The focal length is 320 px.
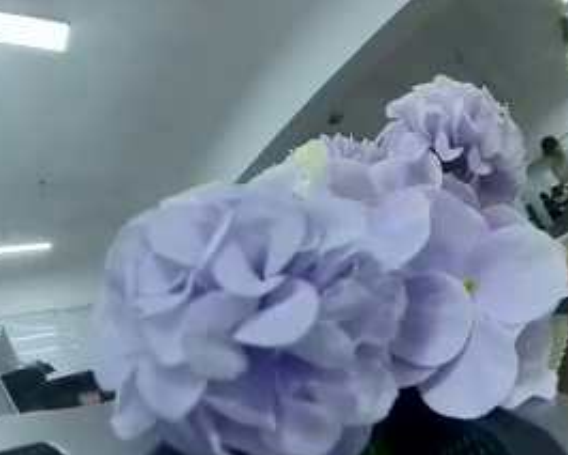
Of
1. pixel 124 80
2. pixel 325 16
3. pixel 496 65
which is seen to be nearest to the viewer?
pixel 325 16

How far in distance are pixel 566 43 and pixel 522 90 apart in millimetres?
2745

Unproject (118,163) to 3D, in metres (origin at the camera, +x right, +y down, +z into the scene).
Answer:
(-2.166, -0.787, 4.100)

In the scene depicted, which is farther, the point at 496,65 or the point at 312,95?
the point at 496,65

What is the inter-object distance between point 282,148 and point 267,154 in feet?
0.387

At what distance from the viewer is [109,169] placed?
4.154m

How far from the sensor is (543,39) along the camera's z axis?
380.4 cm

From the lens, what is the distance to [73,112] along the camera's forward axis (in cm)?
307.2

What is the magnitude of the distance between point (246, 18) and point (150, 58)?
1.050 meters

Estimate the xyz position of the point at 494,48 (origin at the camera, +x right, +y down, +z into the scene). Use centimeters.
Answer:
(318.2, -283.4, 386.8)

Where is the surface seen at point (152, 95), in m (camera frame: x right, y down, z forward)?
(-1.428, -1.353, 3.260)

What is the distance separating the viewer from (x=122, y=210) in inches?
190.11

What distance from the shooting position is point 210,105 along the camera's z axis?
2993mm

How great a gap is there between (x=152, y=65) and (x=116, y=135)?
109.0 centimetres

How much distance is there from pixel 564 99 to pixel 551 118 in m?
0.503

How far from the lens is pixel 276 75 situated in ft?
6.987

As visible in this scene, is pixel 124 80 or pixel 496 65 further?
pixel 496 65

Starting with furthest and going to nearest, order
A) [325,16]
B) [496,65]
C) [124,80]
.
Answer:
[496,65], [124,80], [325,16]

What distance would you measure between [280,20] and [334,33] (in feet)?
1.925

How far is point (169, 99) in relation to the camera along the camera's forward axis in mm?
3396

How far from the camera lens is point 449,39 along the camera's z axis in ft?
11.348

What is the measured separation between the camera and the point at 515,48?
3940mm
